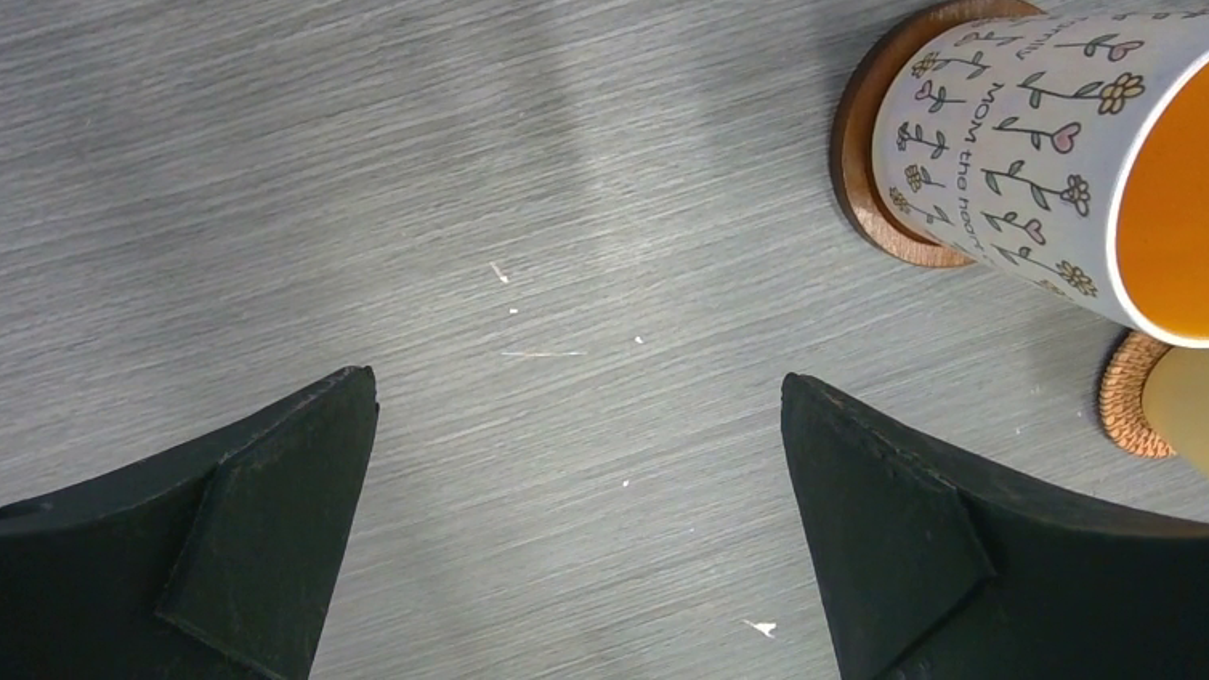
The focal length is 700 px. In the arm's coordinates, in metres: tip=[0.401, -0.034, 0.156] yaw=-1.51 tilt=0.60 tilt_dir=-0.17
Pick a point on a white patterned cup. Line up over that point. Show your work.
White patterned cup: at (1030, 98)
Where the gripper would land: (530, 244)
Error right in the picture ≈ 0.138 m
Error up in the picture ≈ 0.058 m
Picture right, in the arm's axes = (cos(yaw), sin(yaw)) = (cos(-1.51), sin(-1.51)) = (0.061, -0.998)
Picture up, in the arm's axes = (-sin(yaw), cos(yaw)) = (0.998, 0.061)
Move = error right * picture right + error up * picture up = 0.138 * (0.061, -0.998) + 0.058 * (0.998, 0.061) = (0.066, -0.134) m
Target = tip + move = (0.401, -0.034) + (0.066, -0.134) = (0.467, -0.168) m
Distance to move = sqrt(0.066^2 + (-0.134)^2) = 0.149 m
Lined up before the move (within 0.02 m)? 0.149 >= 0.02, so no
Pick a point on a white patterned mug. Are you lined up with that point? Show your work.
White patterned mug: at (1071, 133)
Where the gripper would land: (530, 244)
Error right in the picture ≈ 0.134 m
Error up in the picture ≈ 0.050 m
Picture right, in the arm's axes = (cos(yaw), sin(yaw)) = (cos(-1.51), sin(-1.51)) = (0.061, -0.998)
Picture up, in the arm's axes = (-sin(yaw), cos(yaw)) = (0.998, 0.061)
Move = error right * picture right + error up * picture up = 0.134 * (0.061, -0.998) + 0.050 * (0.998, 0.061) = (0.058, -0.131) m
Target = tip + move = (0.401, -0.034) + (0.058, -0.131) = (0.459, -0.165) m
Distance to move = sqrt(0.058^2 + (-0.131)^2) = 0.143 m
Lined up (within 0.02 m)? 0.143 >= 0.02, so no
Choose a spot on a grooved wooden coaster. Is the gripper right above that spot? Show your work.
Grooved wooden coaster: at (940, 18)
Where the gripper would land: (530, 244)
Error right in the picture ≈ 0.158 m
Error up in the picture ≈ 0.087 m
Picture right, in the arm's axes = (cos(yaw), sin(yaw)) = (cos(-1.51), sin(-1.51)) = (0.061, -0.998)
Picture up, in the arm's axes = (-sin(yaw), cos(yaw)) = (0.998, 0.061)
Move = error right * picture right + error up * picture up = 0.158 * (0.061, -0.998) + 0.087 * (0.998, 0.061) = (0.096, -0.152) m
Target = tip + move = (0.401, -0.034) + (0.096, -0.152) = (0.497, -0.186) m
Distance to move = sqrt(0.096^2 + (-0.152)^2) = 0.180 m
Lined up (within 0.02 m)? 0.180 >= 0.02, so no
